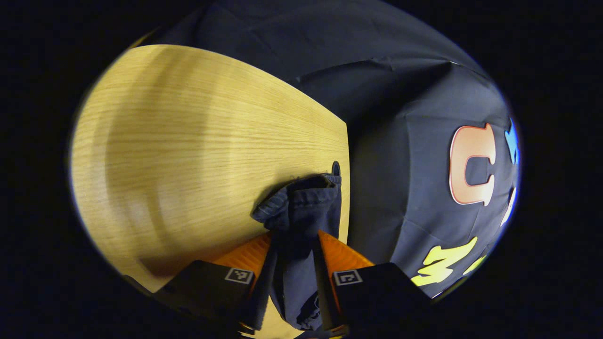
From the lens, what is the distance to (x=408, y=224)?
1.144 feet

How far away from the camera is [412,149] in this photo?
0.332 m

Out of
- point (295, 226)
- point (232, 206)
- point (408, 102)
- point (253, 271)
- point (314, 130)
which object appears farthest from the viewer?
point (408, 102)

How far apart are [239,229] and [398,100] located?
1.677ft

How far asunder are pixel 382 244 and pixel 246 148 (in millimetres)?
512

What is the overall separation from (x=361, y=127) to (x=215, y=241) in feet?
1.506

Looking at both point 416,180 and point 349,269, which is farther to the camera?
point 416,180

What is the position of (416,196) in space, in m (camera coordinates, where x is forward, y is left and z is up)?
(0.337, -0.334, -0.078)

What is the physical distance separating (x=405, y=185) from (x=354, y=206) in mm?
176

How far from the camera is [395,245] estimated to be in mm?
367

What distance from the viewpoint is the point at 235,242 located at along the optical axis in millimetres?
104

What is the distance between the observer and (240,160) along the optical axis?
0.111 meters

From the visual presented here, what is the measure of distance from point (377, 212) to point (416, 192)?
0.140 metres

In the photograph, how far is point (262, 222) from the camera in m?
0.128

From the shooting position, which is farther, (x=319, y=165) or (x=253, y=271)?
(x=319, y=165)

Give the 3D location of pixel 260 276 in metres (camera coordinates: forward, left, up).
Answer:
(0.064, 0.023, -0.067)

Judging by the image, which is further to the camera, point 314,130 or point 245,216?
point 314,130

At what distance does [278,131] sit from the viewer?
15.1 cm

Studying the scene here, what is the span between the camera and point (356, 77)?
375 millimetres

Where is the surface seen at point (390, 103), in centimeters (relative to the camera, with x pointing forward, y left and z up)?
(35.3, -27.4, 23.8)

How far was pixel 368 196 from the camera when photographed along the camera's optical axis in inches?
16.31

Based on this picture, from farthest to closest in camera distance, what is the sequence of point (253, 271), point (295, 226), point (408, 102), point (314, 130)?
point (408, 102)
point (314, 130)
point (295, 226)
point (253, 271)
